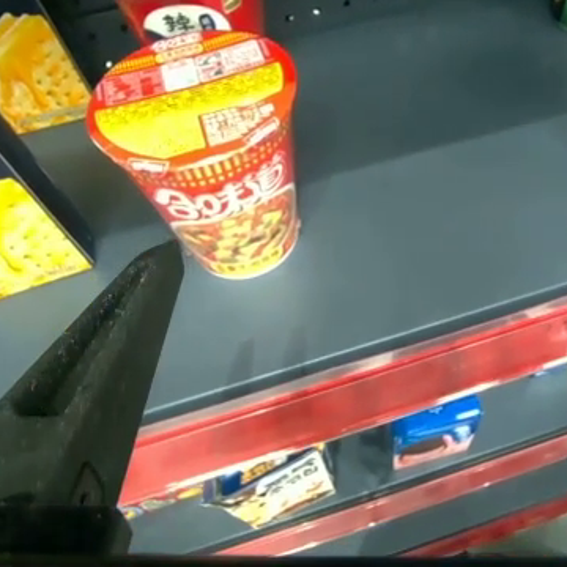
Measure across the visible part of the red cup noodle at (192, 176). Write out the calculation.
Physical span ≈ 10.9 cm
Edge pixels: (189, 34), (194, 256)
Apparent span = √((194 − 189)² + (256 − 34)²) = 222 px
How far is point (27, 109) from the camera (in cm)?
36.6
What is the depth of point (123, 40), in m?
0.380
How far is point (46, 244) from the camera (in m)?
0.282
